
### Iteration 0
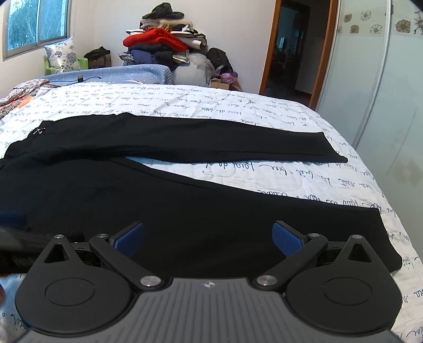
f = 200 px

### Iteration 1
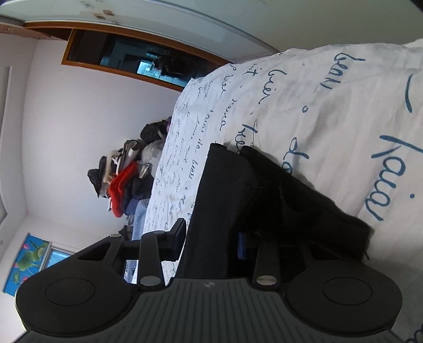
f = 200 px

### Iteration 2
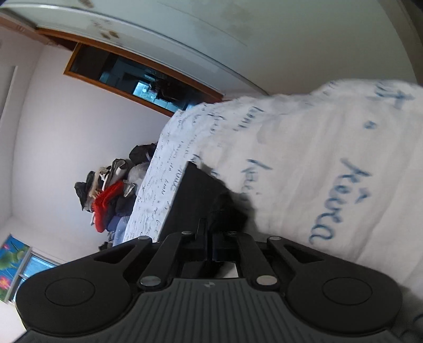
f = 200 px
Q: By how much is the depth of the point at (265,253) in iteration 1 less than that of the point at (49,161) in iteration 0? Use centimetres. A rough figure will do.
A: 20 centimeters
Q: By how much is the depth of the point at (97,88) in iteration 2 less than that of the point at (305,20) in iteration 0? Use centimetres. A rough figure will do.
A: 44 centimeters
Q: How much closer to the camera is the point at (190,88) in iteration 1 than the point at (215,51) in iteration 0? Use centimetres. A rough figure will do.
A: 164 centimeters
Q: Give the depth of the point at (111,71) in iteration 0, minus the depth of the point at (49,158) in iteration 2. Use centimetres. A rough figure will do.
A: -107 centimeters
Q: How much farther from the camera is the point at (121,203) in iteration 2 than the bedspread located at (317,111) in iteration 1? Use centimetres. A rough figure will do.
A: 194 centimeters
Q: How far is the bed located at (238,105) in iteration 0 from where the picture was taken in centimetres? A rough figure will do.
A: 59 centimeters
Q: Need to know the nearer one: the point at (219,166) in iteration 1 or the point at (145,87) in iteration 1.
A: the point at (219,166) in iteration 1
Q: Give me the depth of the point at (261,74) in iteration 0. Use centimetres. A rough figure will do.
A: 226 centimeters
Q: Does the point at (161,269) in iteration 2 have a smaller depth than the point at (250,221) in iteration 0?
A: yes
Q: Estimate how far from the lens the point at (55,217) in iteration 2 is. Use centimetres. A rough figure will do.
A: 246 centimeters
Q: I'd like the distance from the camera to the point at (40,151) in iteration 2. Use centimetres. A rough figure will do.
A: 210 centimeters
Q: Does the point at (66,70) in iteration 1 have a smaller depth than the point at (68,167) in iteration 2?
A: yes
